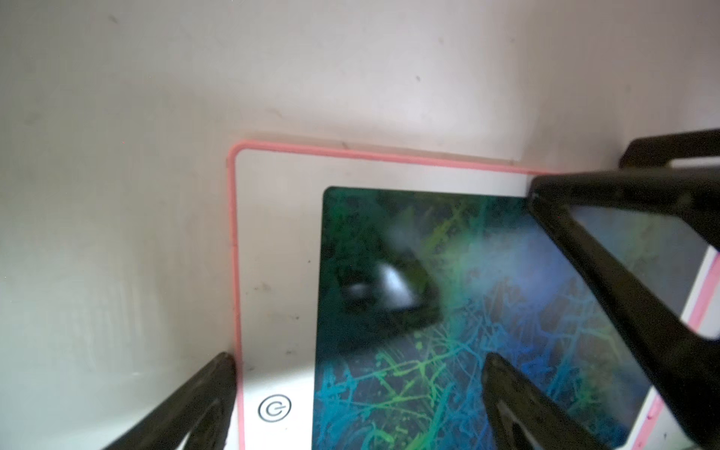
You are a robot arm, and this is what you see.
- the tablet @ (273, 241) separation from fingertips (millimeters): 55
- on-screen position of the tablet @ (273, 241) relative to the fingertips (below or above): above
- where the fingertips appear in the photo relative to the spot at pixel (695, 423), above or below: above
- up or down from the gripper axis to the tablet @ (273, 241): up
